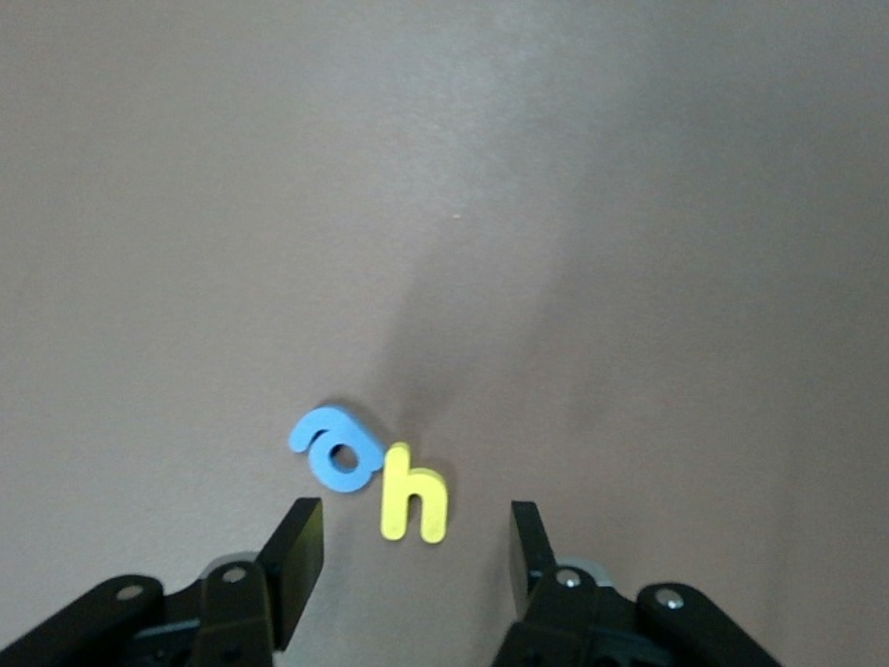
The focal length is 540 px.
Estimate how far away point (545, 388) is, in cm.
19.7
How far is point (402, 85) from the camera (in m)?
0.200
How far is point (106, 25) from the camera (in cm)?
20.5
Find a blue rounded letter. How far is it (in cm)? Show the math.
Location: (334, 448)
Edge pixels: (304, 415), (369, 480)
Span in pixels = √((369 - 304)² + (480 - 415)²) = 92 px
True span ≈ 3.3 cm
Depth = focal length · true span / span in pixels = 540 · 3.3 / 92 = 19.4 cm
